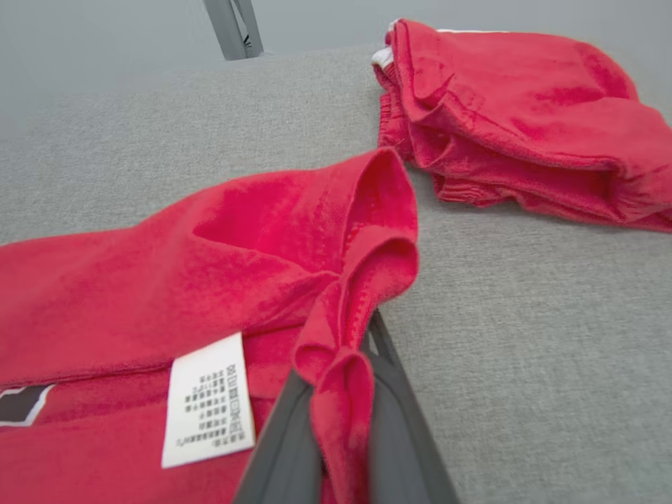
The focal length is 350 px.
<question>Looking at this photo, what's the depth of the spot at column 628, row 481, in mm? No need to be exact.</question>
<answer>107</answer>
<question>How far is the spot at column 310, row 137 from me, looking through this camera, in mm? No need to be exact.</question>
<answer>233</answer>
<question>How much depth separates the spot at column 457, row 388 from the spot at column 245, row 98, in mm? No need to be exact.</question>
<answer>144</answer>
